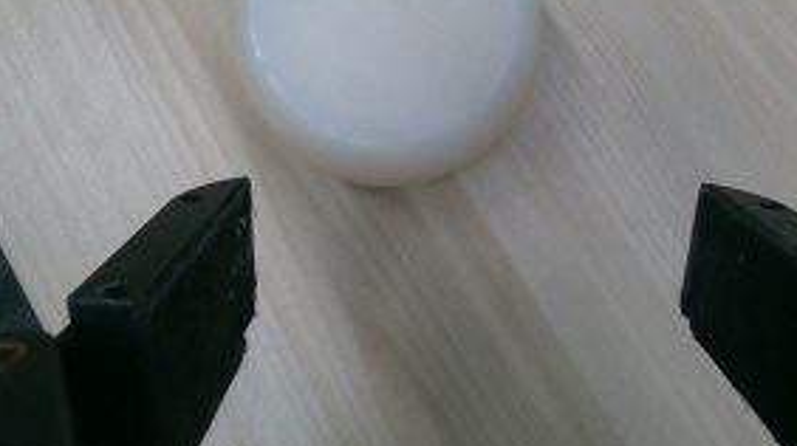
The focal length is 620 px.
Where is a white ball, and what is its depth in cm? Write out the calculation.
Pixel: (391, 15)
Edges: (241, 32), (538, 32)
Size in the image = 538 - 241 = 297 px
True size ≈ 6.2 cm
Depth = focal length * true size / size in the image = 620 * 6.2 / 297 = 12.9 cm
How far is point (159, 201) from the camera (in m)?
0.156
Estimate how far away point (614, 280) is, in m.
0.153
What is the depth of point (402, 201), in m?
0.156
